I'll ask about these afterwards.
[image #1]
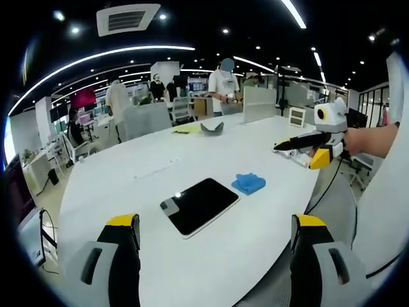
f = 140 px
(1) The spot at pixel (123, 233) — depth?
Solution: approx. 68 mm
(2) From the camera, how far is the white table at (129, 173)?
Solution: approx. 579 mm
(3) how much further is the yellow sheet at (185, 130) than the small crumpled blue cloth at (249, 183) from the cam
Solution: approx. 635 mm
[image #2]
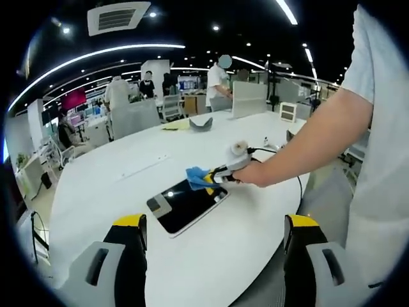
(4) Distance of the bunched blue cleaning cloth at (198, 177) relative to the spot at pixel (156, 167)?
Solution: approx. 222 mm
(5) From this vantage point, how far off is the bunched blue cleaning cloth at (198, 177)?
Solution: approx. 471 mm
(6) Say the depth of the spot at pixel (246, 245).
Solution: approx. 270 mm
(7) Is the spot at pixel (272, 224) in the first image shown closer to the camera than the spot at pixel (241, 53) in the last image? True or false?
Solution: true
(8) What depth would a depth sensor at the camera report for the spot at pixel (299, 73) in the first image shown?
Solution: approx. 4219 mm
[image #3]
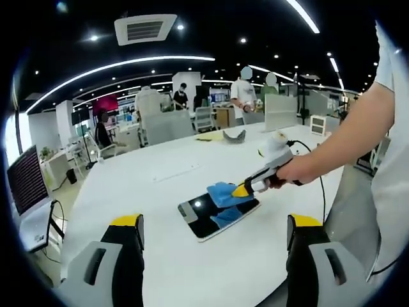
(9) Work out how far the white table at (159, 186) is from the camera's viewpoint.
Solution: approx. 540 mm
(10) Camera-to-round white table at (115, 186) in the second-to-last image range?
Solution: approx. 448 mm
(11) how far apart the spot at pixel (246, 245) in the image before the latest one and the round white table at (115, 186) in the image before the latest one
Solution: approx. 526 mm
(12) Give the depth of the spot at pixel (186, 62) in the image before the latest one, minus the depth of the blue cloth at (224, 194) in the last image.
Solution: 4586 mm
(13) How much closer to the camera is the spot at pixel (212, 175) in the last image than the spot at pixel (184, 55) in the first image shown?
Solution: 3766 mm
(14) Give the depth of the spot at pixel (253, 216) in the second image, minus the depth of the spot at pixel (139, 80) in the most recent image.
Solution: -4663 mm
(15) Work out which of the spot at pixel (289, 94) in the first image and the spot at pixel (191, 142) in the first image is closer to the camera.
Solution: the spot at pixel (191, 142) in the first image
